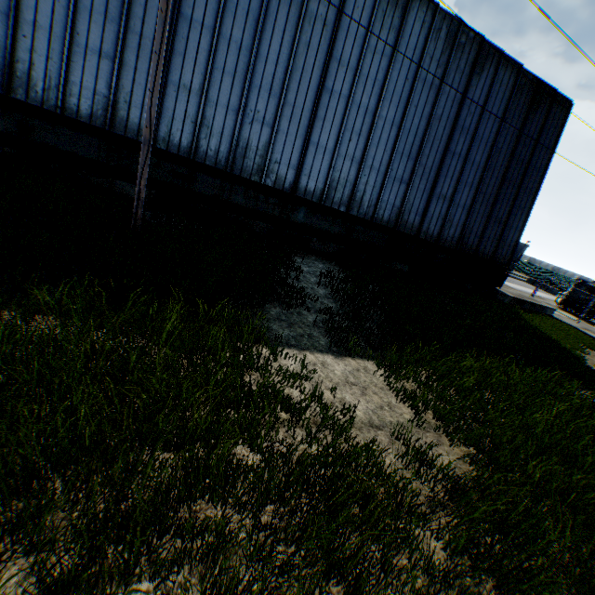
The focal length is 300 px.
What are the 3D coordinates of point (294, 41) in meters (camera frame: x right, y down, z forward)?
(-0.13, -10.22, 11.88)

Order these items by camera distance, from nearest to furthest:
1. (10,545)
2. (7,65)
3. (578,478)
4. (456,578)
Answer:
1. (10,545)
2. (456,578)
3. (578,478)
4. (7,65)

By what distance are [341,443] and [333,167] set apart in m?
12.6

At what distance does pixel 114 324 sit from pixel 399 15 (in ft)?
55.0

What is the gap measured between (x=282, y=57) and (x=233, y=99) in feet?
8.54

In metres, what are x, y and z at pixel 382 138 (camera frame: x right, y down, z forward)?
(4.00, -7.45, 13.98)

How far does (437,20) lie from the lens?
13.4 m

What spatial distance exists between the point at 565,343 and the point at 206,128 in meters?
18.4

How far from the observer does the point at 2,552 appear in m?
1.98

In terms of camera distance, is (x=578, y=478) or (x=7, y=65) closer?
(x=578, y=478)

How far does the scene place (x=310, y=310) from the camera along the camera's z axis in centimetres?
778

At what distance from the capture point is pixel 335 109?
1299cm

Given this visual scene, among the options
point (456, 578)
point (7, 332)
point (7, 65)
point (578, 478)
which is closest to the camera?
point (456, 578)

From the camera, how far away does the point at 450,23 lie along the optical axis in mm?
13648

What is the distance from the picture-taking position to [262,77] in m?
11.8

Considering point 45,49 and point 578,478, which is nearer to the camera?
point 578,478

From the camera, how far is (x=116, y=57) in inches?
406

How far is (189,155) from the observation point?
461 inches

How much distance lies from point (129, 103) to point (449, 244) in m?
16.2

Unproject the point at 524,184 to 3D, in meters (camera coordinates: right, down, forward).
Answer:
(13.22, -6.57, 17.30)

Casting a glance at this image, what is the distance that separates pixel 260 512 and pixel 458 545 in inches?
91.9

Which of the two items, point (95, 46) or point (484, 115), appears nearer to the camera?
point (95, 46)

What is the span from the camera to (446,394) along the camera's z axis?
19.8ft
